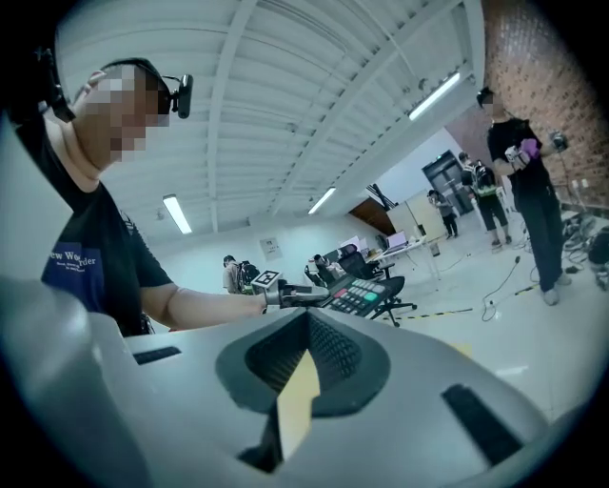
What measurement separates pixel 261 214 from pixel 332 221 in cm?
261.3

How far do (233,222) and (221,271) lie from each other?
1.33m

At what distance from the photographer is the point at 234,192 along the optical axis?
8.670ft

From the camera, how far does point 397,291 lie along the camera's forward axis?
145.9cm

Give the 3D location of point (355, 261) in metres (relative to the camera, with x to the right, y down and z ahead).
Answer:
(0.704, 0.304, 2.002)

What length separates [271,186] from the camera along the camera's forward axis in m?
3.00

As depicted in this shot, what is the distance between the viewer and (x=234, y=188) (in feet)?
8.33

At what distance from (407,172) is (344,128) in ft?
19.83

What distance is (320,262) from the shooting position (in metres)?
2.77

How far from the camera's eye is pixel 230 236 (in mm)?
3430

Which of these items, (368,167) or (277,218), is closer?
(368,167)

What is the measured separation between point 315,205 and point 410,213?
3701 mm

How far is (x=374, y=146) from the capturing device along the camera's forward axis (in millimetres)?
2683

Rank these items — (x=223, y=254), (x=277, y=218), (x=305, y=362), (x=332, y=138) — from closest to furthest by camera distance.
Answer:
(x=305, y=362) → (x=332, y=138) → (x=223, y=254) → (x=277, y=218)

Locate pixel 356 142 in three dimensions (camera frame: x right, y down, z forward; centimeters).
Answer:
(101.1, -198.9, 251.4)

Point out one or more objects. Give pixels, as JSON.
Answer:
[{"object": "calculator", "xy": [366, 296]}]

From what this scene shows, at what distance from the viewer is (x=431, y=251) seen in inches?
112.39

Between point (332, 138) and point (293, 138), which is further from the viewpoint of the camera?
point (332, 138)
